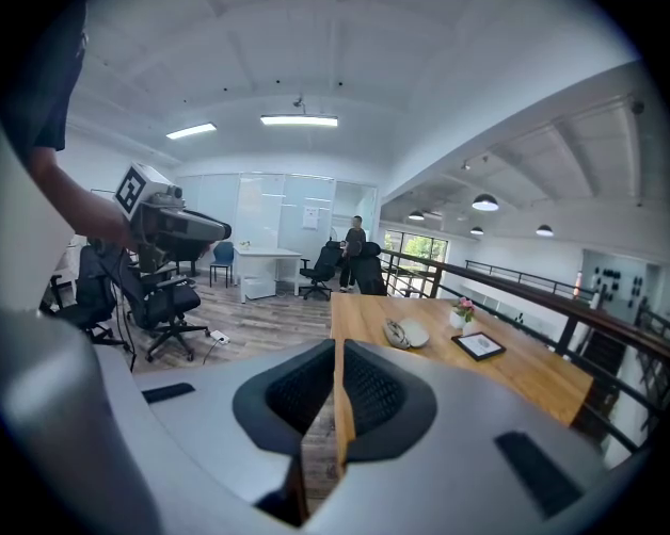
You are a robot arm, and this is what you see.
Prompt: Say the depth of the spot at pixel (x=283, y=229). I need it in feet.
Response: 11.0 feet

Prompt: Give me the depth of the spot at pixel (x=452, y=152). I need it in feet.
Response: 3.9 feet

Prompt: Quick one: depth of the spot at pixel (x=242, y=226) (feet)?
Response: 10.8 feet

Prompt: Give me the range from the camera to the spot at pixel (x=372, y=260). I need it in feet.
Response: 5.9 feet

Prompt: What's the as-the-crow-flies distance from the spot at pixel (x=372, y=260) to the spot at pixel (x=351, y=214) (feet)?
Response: 7.2 feet

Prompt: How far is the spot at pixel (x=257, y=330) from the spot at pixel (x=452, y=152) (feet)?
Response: 9.3 feet

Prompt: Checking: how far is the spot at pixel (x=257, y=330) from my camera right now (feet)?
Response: 5.4 feet

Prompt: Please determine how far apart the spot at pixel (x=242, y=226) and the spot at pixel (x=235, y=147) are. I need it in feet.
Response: 6.3 feet

